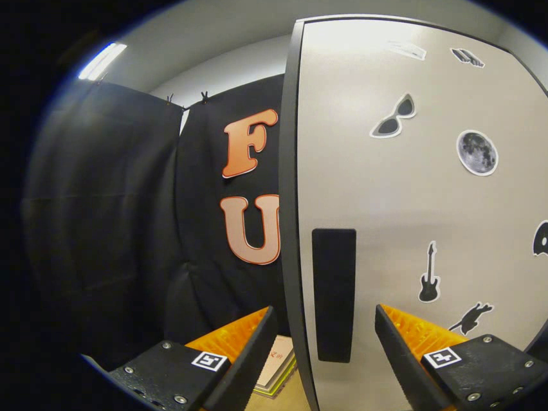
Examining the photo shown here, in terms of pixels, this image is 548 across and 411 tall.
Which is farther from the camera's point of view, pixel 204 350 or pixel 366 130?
pixel 366 130

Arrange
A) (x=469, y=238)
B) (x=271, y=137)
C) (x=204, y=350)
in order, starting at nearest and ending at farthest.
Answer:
1. (x=204, y=350)
2. (x=469, y=238)
3. (x=271, y=137)

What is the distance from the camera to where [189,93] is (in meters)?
1.08

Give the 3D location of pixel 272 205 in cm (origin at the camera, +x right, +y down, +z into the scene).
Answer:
(-0.7, 0.0, 77.8)

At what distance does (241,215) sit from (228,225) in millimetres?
84

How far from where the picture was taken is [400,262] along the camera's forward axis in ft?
0.45

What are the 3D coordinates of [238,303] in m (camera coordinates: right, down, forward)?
(-0.192, 0.515, 0.884)

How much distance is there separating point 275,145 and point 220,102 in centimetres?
46.9

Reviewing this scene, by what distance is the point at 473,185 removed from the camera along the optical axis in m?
0.11

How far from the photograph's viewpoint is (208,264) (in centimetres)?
93.2

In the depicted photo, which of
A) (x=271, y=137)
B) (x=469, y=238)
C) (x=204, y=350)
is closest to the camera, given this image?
(x=204, y=350)

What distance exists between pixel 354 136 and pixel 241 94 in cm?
94.9

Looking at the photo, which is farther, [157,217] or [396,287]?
[157,217]

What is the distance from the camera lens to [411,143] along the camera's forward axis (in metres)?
0.14

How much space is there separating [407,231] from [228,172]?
0.83 m

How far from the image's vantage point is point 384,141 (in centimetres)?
14.6

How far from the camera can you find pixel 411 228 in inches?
5.36

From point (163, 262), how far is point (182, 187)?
1.379 ft

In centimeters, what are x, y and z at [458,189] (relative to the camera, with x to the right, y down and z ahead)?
(14.4, -1.9, 12.0)

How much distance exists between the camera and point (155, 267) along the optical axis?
2.805 ft

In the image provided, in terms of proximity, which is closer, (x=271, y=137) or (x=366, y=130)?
(x=366, y=130)

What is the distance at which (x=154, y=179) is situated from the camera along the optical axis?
897 mm

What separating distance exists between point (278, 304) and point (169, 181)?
82.6 cm
